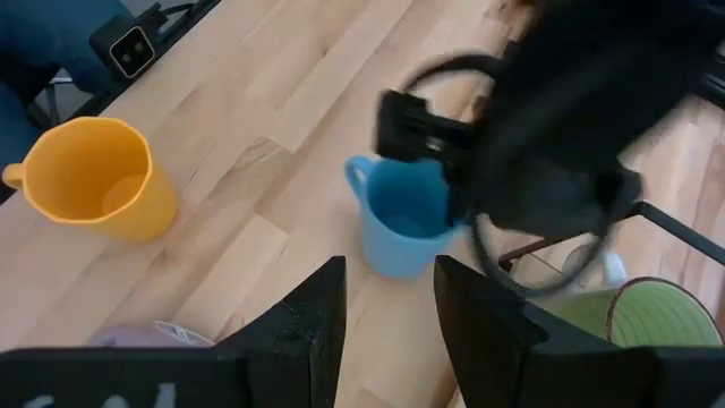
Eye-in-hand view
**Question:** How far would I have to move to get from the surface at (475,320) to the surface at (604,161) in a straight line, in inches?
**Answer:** 3.9 inches.

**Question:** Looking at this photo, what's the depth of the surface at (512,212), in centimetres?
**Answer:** 19.1 centimetres.

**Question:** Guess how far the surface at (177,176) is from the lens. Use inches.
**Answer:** 15.0 inches.

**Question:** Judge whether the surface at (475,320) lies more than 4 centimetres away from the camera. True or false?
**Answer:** True.

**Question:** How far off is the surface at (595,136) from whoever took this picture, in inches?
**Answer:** 5.2 inches.

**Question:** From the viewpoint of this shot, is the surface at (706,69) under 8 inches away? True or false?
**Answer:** True.

